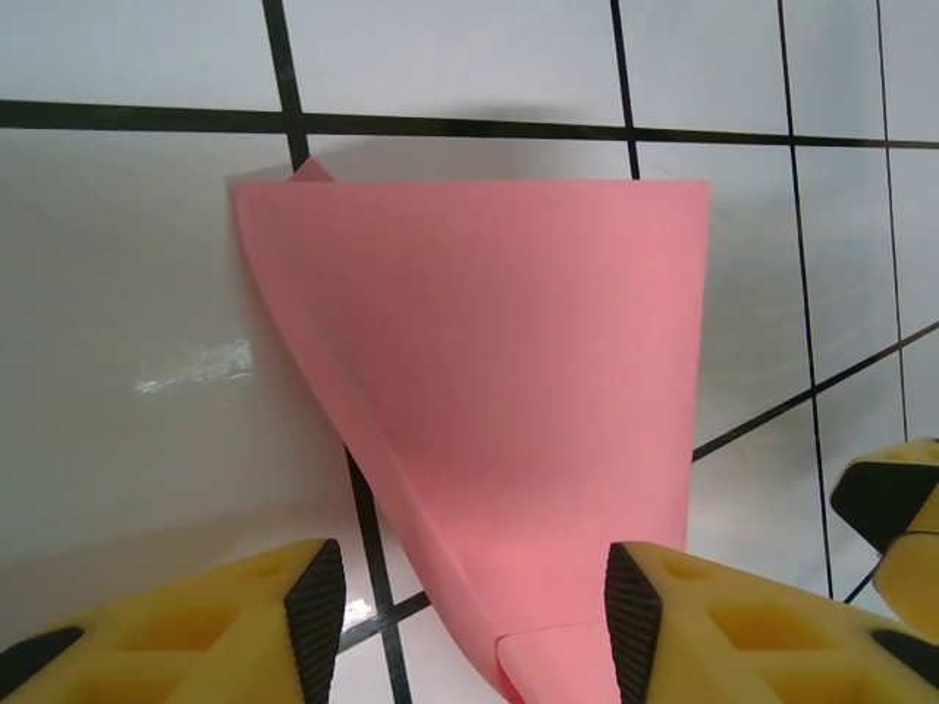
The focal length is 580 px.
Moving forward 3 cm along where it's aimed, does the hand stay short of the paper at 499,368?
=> yes
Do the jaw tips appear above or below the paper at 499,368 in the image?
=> below
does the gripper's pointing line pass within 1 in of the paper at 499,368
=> yes
